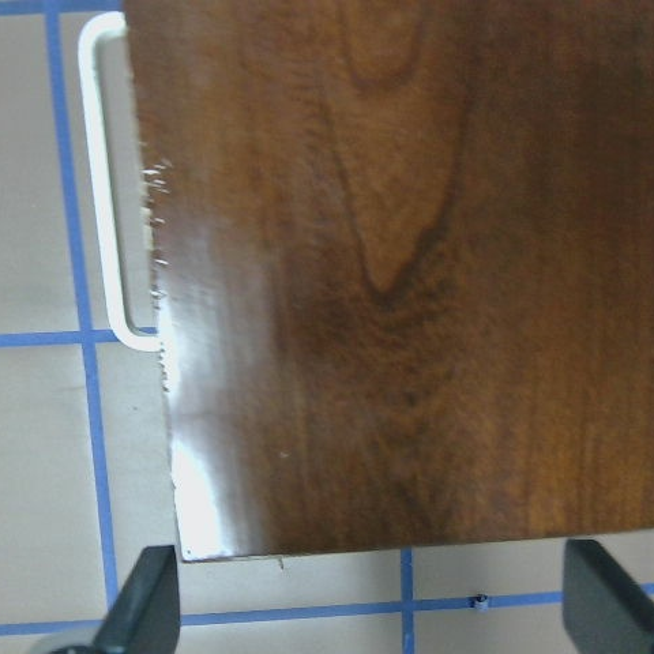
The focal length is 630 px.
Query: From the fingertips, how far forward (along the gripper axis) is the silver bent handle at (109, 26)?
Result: ~0.170 metres
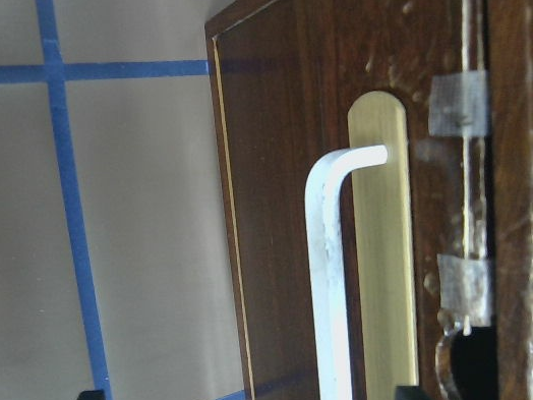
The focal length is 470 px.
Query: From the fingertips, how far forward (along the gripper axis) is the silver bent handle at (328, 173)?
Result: ~0.024 metres
